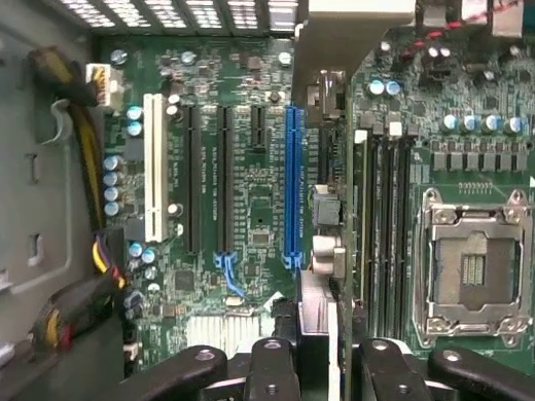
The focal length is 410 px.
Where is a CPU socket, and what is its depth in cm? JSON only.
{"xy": [472, 248], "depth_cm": 25.4}
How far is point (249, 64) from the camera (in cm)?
24.4
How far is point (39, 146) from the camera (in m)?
0.194
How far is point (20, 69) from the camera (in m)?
0.178
